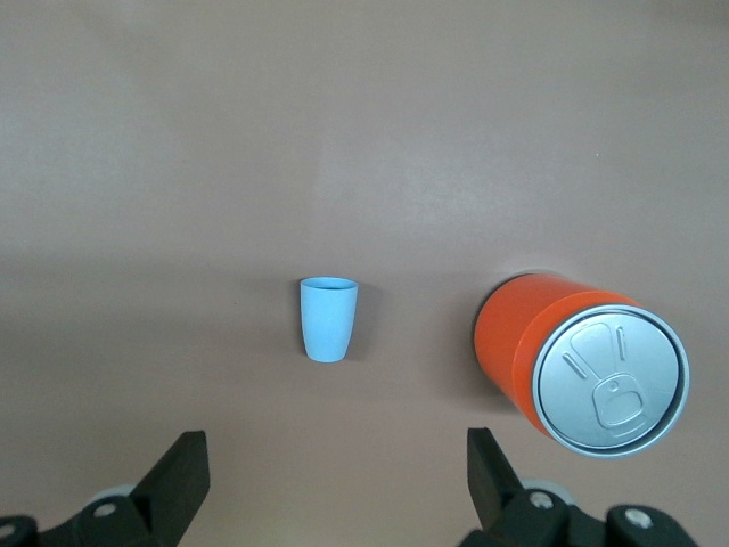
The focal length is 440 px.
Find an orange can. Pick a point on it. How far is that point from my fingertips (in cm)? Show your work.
Where the fingertips would meet: pixel (338, 435), depth ≈ 16.4 cm
Orange can: pixel (594, 367), depth ≈ 44.7 cm
Forward = object depth - fingertip depth = 44.7 - 16.4 = 28.3 cm
Right of the fingertips ≈ 24.2 cm
Down from the fingertips ≈ 3.4 cm
Distance = sqrt(forward^2 + right^2 + down^2) = sqrt(28.3^2 + 24.2^2 + 3.4^2) = 37.4 cm
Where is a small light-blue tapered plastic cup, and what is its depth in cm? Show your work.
Location: (327, 296)
Edge pixels: (329, 277), (329, 361)
Apparent size = 361 - 277 = 84 px
Physical size ≈ 12.0 cm
Distance = focal length * physical size / apparent size = 440 * 12.0 / 84 = 62.9 cm
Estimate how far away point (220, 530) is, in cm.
68.4
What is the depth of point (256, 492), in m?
0.677
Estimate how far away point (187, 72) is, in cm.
59.7
